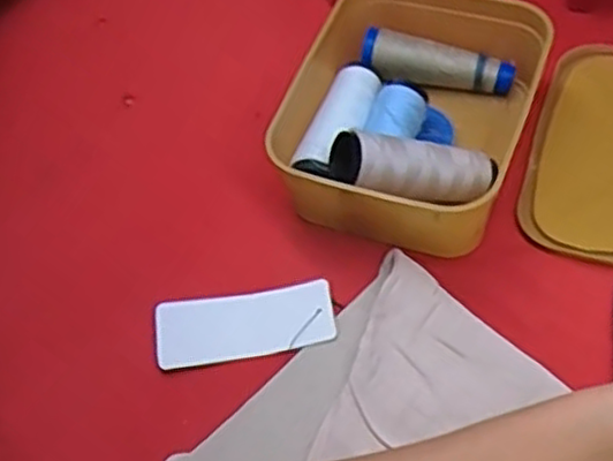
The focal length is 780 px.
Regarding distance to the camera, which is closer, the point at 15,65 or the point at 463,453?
the point at 463,453

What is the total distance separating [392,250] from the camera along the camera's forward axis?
540mm

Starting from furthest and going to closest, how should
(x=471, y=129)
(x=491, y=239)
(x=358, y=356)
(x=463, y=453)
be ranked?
1. (x=471, y=129)
2. (x=491, y=239)
3. (x=358, y=356)
4. (x=463, y=453)

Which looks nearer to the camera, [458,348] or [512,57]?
[458,348]

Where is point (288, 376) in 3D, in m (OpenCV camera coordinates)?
(-0.012, 0.096, 0.506)

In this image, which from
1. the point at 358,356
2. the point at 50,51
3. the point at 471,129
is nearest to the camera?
the point at 358,356

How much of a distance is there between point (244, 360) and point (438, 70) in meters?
0.271

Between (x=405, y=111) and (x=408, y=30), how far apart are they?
0.282ft

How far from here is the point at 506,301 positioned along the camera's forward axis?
0.530 m

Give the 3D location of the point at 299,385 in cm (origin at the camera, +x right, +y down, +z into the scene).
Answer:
(-0.5, 10.0, 49.9)

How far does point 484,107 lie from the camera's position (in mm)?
613

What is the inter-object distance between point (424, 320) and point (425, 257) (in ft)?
0.177

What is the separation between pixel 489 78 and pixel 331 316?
0.228m

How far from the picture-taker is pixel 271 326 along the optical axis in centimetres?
52.2

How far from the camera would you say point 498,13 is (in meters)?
0.575

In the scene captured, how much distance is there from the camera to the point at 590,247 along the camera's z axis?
1.773 ft

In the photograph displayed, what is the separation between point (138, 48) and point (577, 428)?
0.555 m

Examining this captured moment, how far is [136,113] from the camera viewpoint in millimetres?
650

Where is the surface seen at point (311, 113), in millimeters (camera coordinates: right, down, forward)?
(4, -86, 593)

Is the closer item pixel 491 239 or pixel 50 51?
pixel 491 239

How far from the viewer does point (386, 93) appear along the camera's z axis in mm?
587

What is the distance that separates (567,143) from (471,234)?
0.413 ft

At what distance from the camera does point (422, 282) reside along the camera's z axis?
1.704 ft
